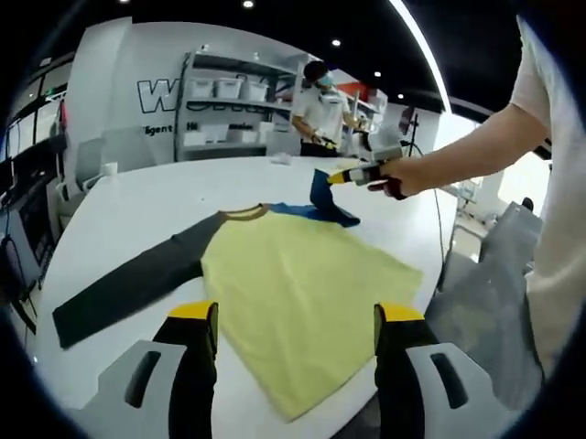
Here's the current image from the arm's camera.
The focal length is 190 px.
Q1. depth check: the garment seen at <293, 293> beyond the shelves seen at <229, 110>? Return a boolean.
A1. false

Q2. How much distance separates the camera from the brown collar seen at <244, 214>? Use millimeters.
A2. around 472 millimeters

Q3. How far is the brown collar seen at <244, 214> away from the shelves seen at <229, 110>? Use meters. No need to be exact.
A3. around 2.64 meters

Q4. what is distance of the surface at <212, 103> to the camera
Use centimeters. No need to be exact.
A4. around 218 centimeters

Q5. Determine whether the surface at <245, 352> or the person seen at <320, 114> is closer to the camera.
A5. the surface at <245, 352>

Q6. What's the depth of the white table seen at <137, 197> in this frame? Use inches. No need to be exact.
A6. around 19 inches

